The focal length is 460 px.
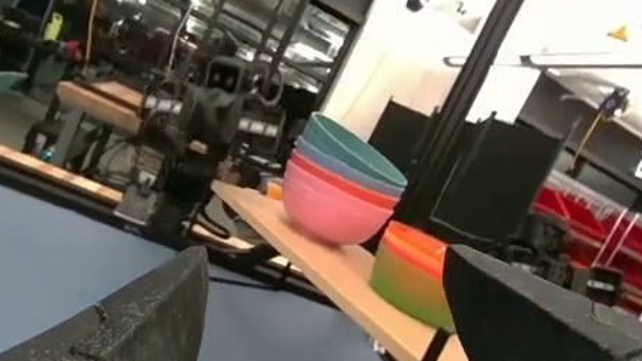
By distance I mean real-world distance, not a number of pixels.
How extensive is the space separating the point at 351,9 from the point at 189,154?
3.430 meters

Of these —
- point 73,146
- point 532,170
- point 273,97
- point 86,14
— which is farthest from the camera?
point 86,14

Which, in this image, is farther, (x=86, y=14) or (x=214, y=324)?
(x=86, y=14)

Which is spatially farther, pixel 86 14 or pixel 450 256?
pixel 86 14

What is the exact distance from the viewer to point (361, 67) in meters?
3.708

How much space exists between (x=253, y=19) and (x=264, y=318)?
10.861 feet

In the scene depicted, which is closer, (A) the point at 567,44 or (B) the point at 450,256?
(B) the point at 450,256

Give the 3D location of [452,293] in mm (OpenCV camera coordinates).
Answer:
(29, 25, 104)

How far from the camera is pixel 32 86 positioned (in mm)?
3242

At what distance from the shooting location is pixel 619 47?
2.550 meters

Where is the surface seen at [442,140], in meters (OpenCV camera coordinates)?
(0.211, -0.070, 0.830)

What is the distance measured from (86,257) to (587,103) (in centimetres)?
345.2

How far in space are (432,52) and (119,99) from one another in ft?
8.512

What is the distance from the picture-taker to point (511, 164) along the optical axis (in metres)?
2.186

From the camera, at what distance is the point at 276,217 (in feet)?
1.975

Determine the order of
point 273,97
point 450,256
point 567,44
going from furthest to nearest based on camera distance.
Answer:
point 567,44 > point 273,97 > point 450,256

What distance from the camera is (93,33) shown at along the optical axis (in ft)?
10.800

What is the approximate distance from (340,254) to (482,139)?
1.926m

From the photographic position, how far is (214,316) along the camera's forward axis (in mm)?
611

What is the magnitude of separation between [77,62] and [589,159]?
11.683 ft

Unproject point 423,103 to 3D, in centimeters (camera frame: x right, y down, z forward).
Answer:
(78.9, -60.3, 370.3)

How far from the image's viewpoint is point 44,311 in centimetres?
43.4

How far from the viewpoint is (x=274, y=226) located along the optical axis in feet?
1.822
